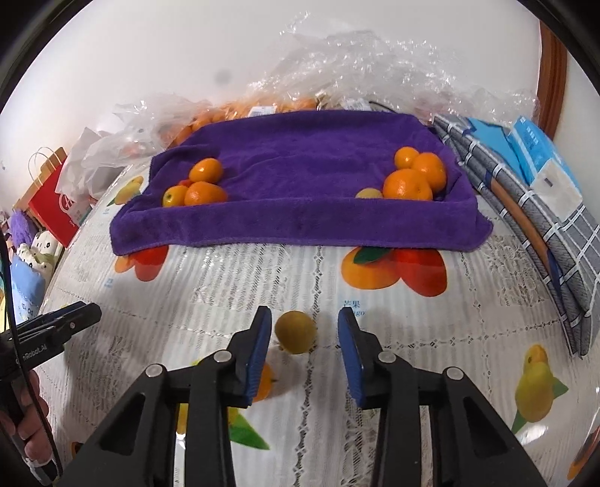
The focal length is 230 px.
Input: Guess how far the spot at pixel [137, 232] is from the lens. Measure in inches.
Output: Approx. 7.4 in
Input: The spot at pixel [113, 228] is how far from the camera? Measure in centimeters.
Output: Approx. 18.4 cm
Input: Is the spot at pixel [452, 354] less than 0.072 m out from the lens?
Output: No
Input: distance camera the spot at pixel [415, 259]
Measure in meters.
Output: Approx. 0.166 m
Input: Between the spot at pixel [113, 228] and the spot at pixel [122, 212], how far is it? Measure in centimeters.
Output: Approx. 2.1 cm
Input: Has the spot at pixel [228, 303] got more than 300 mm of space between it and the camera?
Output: No
